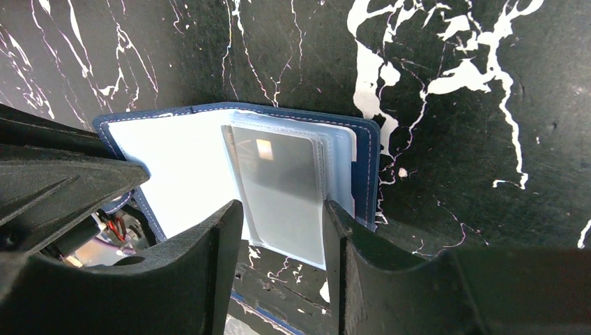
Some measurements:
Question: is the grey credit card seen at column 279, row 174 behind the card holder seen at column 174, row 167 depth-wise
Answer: no

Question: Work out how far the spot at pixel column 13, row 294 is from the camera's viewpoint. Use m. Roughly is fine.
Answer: 0.03 meters

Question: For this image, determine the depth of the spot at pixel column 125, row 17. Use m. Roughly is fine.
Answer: 0.17 meters

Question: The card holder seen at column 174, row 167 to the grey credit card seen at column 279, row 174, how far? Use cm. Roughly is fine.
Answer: 7 centimeters

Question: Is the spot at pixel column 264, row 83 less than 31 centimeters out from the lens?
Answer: yes

